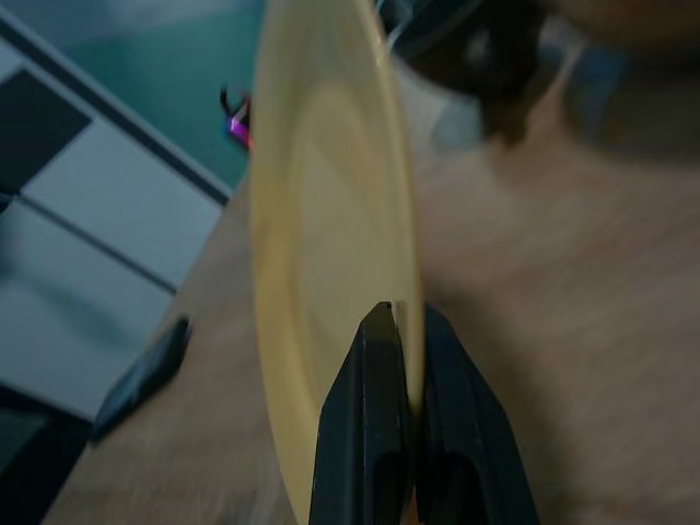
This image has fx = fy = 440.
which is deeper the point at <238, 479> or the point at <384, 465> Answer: The point at <238, 479>
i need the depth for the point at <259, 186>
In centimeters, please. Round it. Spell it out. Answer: Twenty-three centimetres
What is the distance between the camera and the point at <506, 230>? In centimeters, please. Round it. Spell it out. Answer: Nineteen centimetres
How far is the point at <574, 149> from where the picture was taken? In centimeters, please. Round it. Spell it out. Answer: Nineteen centimetres
